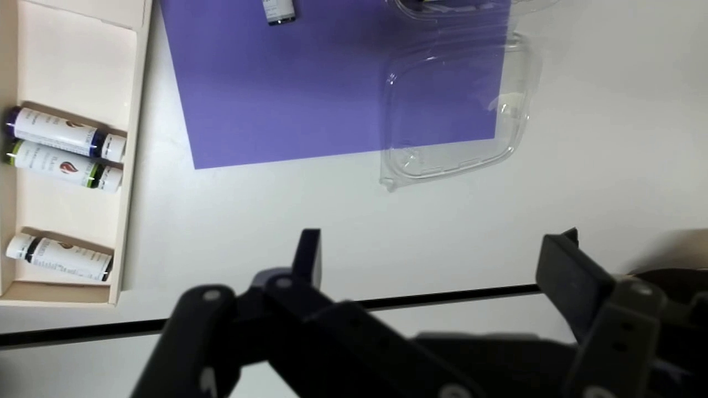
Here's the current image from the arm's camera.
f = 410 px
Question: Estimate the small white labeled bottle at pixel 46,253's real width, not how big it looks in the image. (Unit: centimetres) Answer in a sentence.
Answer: The real-world width of the small white labeled bottle at pixel 46,253 is close to 2.4 centimetres.

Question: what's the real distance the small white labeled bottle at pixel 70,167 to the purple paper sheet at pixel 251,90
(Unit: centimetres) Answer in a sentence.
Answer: The direct distance between the small white labeled bottle at pixel 70,167 and the purple paper sheet at pixel 251,90 works out to 16.0 centimetres.

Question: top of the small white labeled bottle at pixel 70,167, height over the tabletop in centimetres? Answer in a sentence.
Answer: The top of the small white labeled bottle at pixel 70,167 is 2.2 centimetres above the tabletop.

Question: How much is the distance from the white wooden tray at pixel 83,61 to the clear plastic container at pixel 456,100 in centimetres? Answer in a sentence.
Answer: The Euclidean distance from the white wooden tray at pixel 83,61 to the clear plastic container at pixel 456,100 measures 34.1 centimetres.

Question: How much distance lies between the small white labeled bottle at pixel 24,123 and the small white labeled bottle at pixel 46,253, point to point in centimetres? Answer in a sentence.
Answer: Going straight from the small white labeled bottle at pixel 24,123 to the small white labeled bottle at pixel 46,253 covers 11.4 centimetres.

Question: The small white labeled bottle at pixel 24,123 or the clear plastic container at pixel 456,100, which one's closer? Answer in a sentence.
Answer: Comparing the clear plastic container at pixel 456,100 with the small white labeled bottle at pixel 24,123, the nearer to the camera is the small white labeled bottle.

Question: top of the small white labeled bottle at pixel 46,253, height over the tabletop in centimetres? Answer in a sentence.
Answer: The top of the small white labeled bottle at pixel 46,253 is 2.0 centimetres above the tabletop.

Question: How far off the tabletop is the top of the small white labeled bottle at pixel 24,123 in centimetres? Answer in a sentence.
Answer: The top of the small white labeled bottle at pixel 24,123 is 2.3 centimetres above the tabletop.

